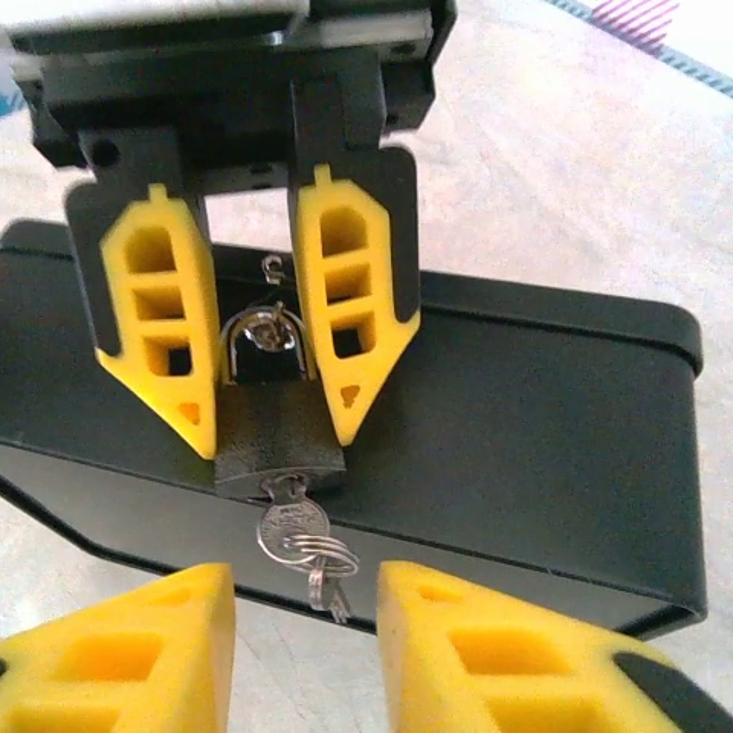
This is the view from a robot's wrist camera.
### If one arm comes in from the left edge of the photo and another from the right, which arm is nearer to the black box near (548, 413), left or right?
Right.

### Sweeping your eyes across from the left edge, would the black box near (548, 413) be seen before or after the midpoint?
After.

